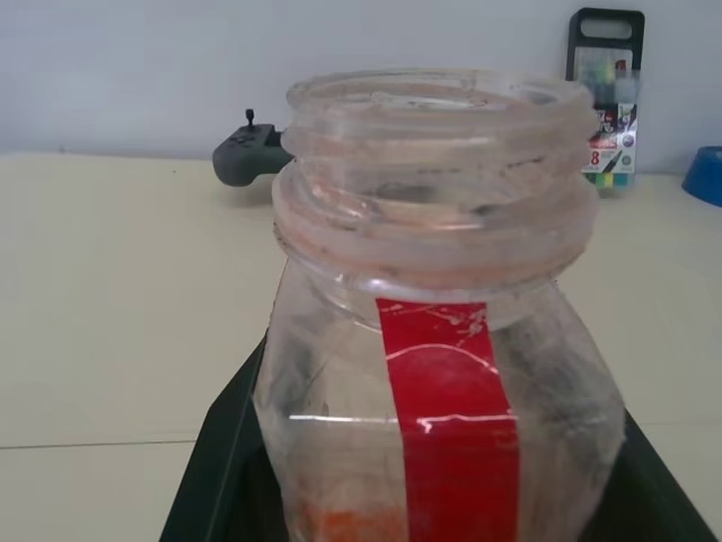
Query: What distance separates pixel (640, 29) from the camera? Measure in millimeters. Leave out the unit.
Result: 493
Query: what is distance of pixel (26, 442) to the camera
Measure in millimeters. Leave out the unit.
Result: 199
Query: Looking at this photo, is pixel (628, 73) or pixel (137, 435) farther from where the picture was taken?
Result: pixel (628, 73)
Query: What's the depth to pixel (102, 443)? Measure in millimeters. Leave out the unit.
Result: 201
